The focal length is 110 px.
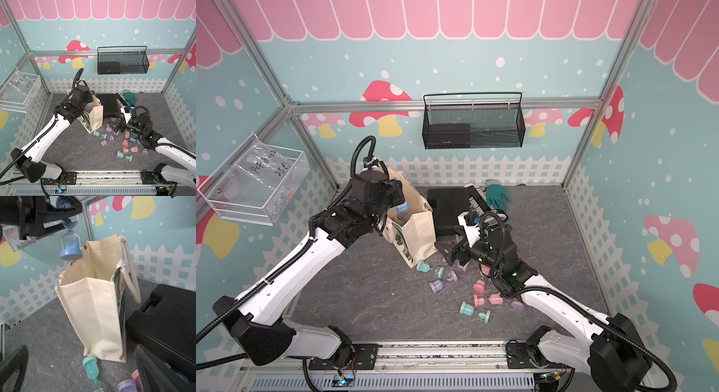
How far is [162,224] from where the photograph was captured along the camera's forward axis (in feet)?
1.579

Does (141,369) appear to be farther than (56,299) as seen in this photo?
No

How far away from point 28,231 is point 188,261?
0.576 metres

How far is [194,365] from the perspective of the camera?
0.254 metres

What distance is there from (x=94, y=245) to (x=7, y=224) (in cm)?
27.1

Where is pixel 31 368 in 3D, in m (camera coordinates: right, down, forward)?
(-0.220, 0.229, 0.337)

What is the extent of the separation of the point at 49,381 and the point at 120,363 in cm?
20.9

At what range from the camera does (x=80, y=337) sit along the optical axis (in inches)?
12.06

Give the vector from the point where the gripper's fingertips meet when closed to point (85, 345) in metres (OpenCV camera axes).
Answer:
(-0.027, 0.092, 0.229)

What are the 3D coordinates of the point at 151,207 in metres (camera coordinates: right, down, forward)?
(0.210, -0.327, 0.473)

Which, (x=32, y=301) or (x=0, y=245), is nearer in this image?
(x=0, y=245)

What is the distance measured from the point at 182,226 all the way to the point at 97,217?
42.9 centimetres

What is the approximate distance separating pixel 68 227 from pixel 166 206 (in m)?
0.418

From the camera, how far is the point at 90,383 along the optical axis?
291mm

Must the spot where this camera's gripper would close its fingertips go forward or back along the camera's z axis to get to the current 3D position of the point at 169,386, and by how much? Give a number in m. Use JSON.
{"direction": "back", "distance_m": 0.028}

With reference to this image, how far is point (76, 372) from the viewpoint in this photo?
31.2 cm

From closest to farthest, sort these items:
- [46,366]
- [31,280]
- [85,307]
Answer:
1. [85,307]
2. [46,366]
3. [31,280]

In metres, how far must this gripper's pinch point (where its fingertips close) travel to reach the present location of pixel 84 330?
0.215

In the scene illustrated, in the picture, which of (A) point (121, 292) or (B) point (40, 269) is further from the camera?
(B) point (40, 269)

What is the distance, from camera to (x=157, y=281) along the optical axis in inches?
24.63

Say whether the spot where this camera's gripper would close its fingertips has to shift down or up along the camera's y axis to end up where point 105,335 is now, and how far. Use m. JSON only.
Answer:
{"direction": "down", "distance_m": 0.059}

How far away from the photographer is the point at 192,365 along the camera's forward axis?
0.840 ft

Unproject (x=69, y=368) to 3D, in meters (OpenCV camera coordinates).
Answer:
(-0.087, 0.207, 0.323)

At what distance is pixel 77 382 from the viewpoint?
11.61 inches

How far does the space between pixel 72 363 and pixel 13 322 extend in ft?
1.358

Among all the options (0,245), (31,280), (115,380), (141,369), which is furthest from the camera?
(31,280)

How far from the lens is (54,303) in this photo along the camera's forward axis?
562 millimetres
